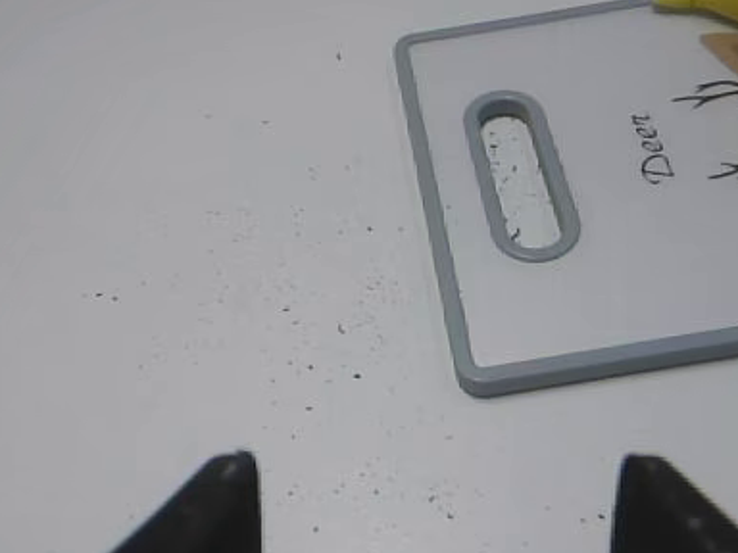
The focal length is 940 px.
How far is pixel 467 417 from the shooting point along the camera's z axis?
1.227 ft

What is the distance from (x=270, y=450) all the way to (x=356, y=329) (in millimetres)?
64

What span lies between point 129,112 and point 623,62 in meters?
0.259

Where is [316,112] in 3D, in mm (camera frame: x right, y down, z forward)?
(-27, -85, 492)

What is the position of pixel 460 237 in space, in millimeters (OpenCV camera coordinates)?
(41, -18, 423)

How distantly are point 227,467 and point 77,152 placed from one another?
0.411 meters

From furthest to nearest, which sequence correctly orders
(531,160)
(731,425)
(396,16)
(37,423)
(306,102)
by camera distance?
(396,16) > (306,102) > (531,160) > (37,423) > (731,425)

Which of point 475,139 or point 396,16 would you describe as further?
point 396,16

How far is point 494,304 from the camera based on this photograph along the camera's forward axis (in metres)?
0.398

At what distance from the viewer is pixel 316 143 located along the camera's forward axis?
47.7 cm

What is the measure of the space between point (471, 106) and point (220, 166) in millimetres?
129

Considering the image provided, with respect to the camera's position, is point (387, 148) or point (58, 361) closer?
point (58, 361)

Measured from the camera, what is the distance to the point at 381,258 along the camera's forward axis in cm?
42.7

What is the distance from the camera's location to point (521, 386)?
0.378 metres

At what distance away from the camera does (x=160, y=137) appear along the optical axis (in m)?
0.494

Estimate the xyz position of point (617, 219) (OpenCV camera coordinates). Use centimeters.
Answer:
(11.1, -2.5, 41.6)

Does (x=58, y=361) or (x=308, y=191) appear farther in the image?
(x=308, y=191)

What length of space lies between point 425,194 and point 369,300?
0.063 meters

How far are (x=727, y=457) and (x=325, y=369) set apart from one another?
6.36 inches

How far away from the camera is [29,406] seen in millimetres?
403

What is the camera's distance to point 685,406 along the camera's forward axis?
0.365 m

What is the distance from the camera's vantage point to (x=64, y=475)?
381 millimetres

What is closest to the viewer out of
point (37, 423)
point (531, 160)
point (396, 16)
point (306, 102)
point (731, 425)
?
point (731, 425)
